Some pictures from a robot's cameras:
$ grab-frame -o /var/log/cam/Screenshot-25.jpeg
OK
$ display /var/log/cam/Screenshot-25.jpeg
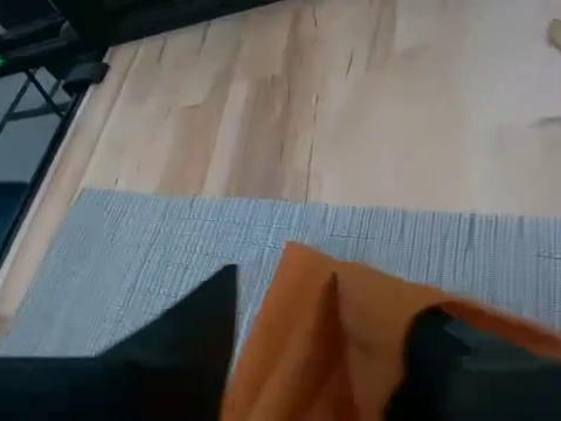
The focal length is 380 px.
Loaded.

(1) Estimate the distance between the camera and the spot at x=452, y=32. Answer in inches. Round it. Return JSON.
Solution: {"value_in": 11}
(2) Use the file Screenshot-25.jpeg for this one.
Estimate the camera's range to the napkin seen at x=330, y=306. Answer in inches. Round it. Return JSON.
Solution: {"value_in": 7}
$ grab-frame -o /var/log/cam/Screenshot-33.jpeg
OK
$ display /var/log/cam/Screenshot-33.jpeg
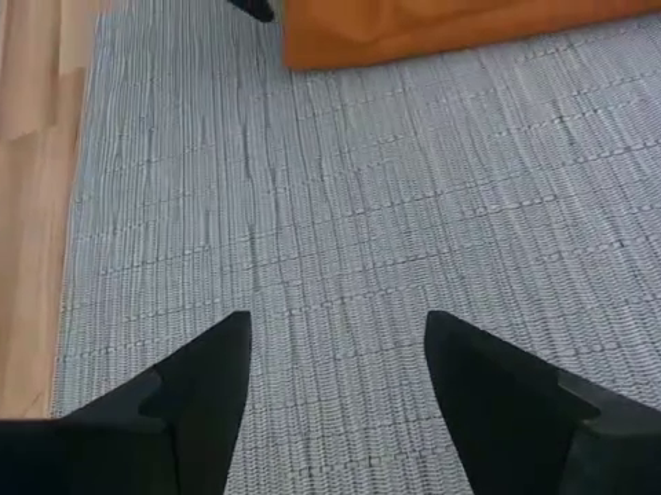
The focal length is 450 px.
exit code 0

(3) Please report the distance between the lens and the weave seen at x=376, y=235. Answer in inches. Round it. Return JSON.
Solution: {"value_in": 7}
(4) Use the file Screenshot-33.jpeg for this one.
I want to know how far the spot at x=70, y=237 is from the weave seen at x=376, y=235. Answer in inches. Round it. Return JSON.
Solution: {"value_in": 6}
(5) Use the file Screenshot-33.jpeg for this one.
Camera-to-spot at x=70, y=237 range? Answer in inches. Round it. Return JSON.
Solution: {"value_in": 8}
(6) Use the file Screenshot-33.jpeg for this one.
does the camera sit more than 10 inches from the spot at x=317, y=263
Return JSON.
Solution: {"value": false}
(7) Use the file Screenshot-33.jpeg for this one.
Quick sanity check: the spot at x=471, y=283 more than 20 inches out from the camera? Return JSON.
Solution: {"value": false}
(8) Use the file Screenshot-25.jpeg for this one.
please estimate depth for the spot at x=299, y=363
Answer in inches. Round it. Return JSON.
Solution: {"value_in": 7}
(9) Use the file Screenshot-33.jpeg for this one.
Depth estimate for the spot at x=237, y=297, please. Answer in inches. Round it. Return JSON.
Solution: {"value_in": 7}
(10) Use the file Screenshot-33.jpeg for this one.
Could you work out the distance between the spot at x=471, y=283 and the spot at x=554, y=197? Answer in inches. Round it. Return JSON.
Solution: {"value_in": 2}
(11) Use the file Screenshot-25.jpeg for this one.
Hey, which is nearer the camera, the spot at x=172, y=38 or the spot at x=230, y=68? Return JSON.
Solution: {"value": "spot at x=230, y=68"}
